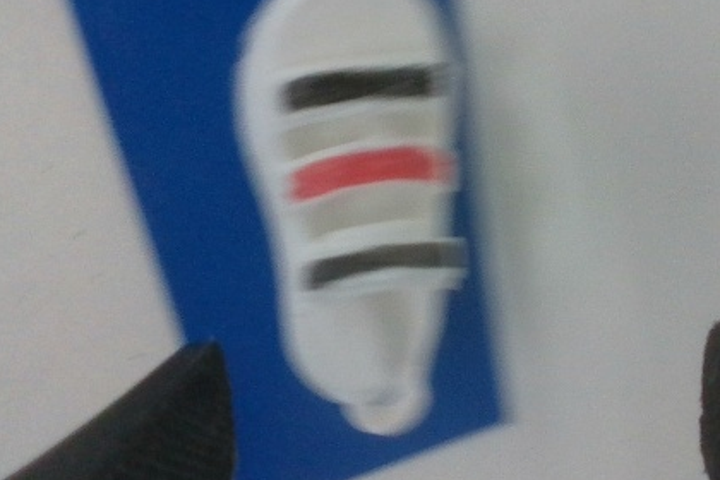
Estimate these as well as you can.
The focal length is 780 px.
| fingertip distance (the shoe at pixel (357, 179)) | 0.089 meters |
